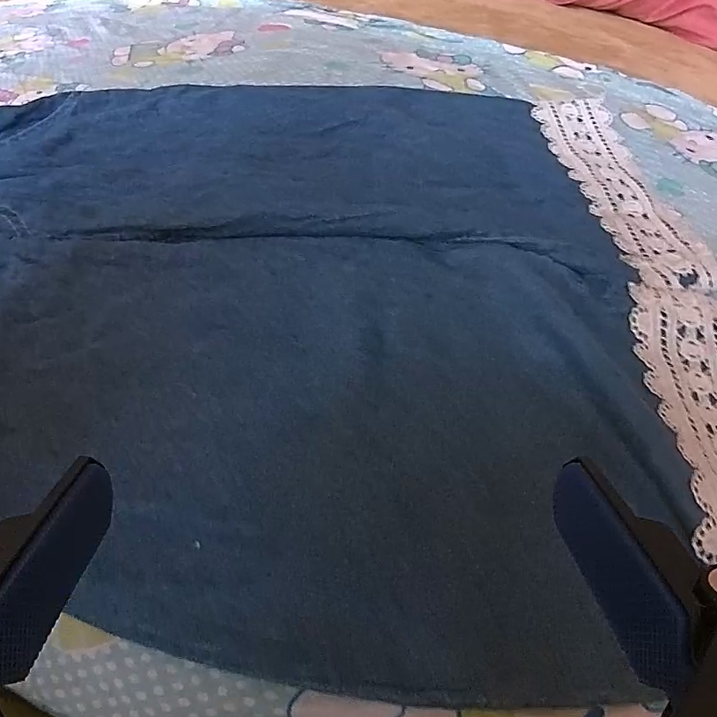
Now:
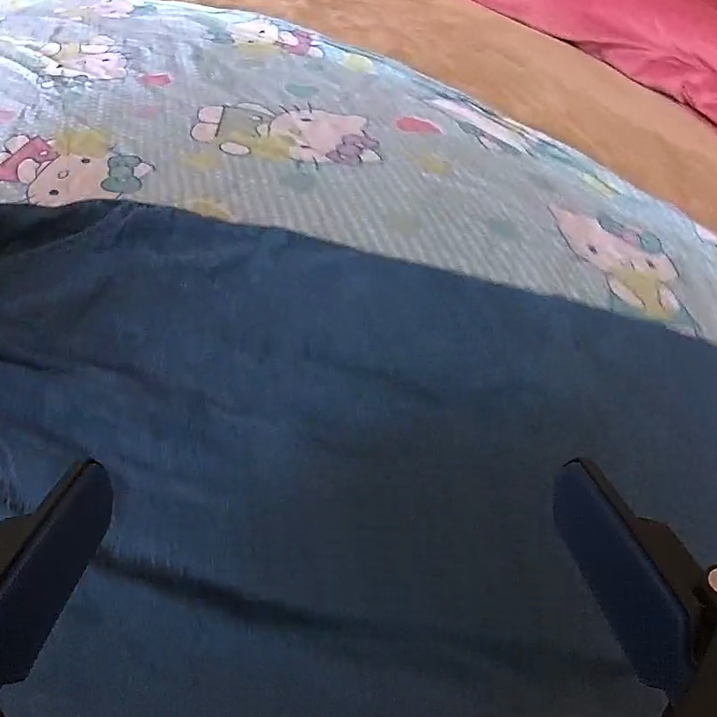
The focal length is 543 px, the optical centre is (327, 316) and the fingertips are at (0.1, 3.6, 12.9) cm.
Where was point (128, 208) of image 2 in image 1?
[77, 94]
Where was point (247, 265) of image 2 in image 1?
[160, 104]
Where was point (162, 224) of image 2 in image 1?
[102, 98]
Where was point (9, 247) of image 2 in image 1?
out of view
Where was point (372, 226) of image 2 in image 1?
[242, 80]
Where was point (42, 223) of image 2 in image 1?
[18, 117]
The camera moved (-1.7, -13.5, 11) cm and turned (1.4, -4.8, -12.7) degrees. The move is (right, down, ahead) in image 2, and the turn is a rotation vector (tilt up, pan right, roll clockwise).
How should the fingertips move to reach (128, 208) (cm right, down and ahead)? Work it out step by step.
In image 1: (77, 94)
Lens distortion: too large to triangulate
Estimated depth ≈ 25.5 cm
Right of the camera ≈ -9.9 cm
Down from the camera ≈ -5.4 cm
Offset = (right, down, depth) - fingertips = (-9.9, -5.4, 25.5) - (0.1, 3.6, 12.9) = (-10.0, -9.0, 12.6) cm
If I closed now, would that point be between the fingertips? no
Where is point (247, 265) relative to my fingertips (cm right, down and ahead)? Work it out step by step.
In image 1: (160, 104)
Lens distortion: too large to triangulate
Estimated depth ≈ 24.8 cm
Right of the camera = (x - centre x) × depth / focal length = (247 - 327) × 24.8 / 543 = -3.7 cm
Down from the camera = (y - centre y) × depth / focal length = (265 - 316) × 24.8 / 543 = -2.3 cm
Offset = (right, down, depth) - fingertips = (-3.7, -2.3, 24.8) - (0.1, 3.6, 12.9) = (-3.8, -5.9, 11.9) cm
If I closed now, would that point be between the fingertips? no
